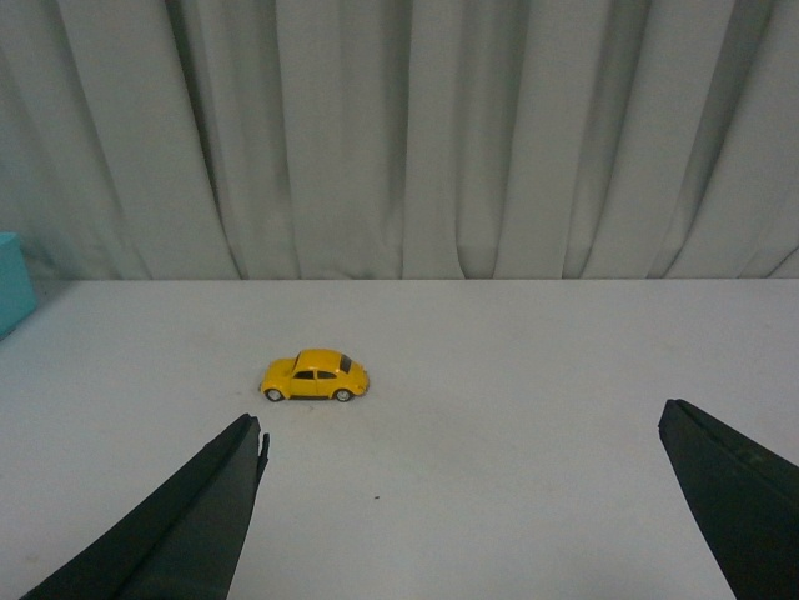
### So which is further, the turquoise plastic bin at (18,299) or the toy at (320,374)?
Of the turquoise plastic bin at (18,299) and the toy at (320,374), the camera is farther from the turquoise plastic bin.

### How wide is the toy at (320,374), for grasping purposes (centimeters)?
The toy at (320,374) measures 4.6 cm across.

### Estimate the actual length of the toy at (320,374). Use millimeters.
The span of the toy at (320,374) along its longest direction is 97 mm.

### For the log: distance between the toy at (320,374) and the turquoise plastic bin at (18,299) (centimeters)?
Going straight from the toy at (320,374) to the turquoise plastic bin at (18,299) covers 41.0 cm.

